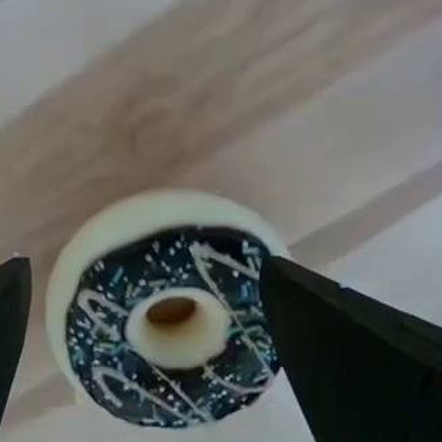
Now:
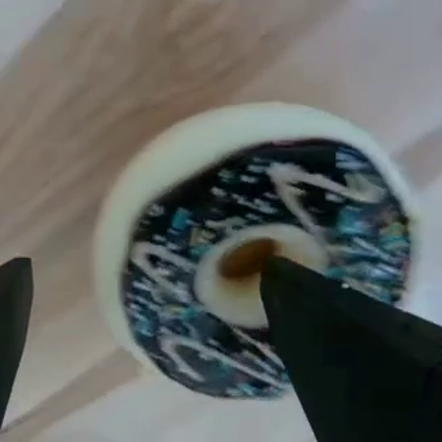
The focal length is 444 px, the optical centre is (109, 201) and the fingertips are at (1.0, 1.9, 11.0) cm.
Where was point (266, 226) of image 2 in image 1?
[185, 288]
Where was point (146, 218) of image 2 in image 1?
[92, 271]
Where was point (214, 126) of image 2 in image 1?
[154, 206]
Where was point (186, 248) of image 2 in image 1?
[121, 299]
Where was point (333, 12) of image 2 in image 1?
[255, 128]
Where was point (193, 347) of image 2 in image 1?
[118, 379]
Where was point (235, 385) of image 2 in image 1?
[150, 415]
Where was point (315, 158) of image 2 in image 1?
[226, 242]
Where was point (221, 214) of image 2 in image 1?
[151, 276]
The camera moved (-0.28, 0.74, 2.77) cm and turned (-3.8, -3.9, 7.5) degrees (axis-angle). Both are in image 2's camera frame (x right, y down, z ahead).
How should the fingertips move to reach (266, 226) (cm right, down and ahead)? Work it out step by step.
Match in image 1: (185, 288)
Lens distortion: small
Corrected for the turn = (185, 288) rotated by (3.8, 3.9, -7.5) degrees = (224, 246)
Shift in x = 224 − 266 = -42 px
Pixels from centre = 224 − 109 = 115 px
Depth = (focal length × move right − pixels from centre × move ahead) ÷ shift = (444 × (-0.28) − 115 × 2.77) ÷ (-42) = (-124.32 − 318.55) ÷ (-42) = -442.87 ÷ (-42) = 10.5 cm
Right of the camera = (x − centre x) × depth ÷ focal length = (266 − 109) × 10.5 ÷ 444 = 3.7 cm
Down from the camera = (y − centre y) × depth ÷ focal length = (226 − 201) × 10.5 ÷ 444 = 0.6 cm
From the fingertips = (right, down, depth) − fingertips = (3.7, 0.6, 10.5) − (1.0, 1.9, 11.0) = (2.7, -1.3, -0.5) cm
If I closed now, would that point be between the fingertips? maybe
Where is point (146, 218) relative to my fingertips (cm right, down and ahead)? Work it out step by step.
Match in image 1: (92, 271)
Lens distortion: small
Corrected for the turn = (92, 271) rotated by (3.8, 3.9, -7.5) degrees = (129, 241)
Shift in y = 241 − 218 = 23 px
Pixels from centre = 241 − 201 = 40 px
Depth = (focal length × move down − pixels from centre × move ahead) ÷ shift = (444 × 0.74 − 40 × 2.77) ÷ 23 = (328.56 − 110.8) ÷ 23 = 217.76 ÷ 23 = 9.5 cm
Right of the camera = (x − centre x) × depth ÷ focal length = (146 − 109) × 9.5 ÷ 444 = 0.8 cm
Down from the camera = (y − centre y) × depth ÷ focal length = (218 − 201) × 9.5 ÷ 444 = 0.4 cm
From the fingertips = (right, down, depth) − fingertips = (0.8, 0.4, 9.5) − (1.0, 1.9, 11.0) = (-0.2, -1.5, -1.5) cm
If I closed now, would that point be between the fingertips? no
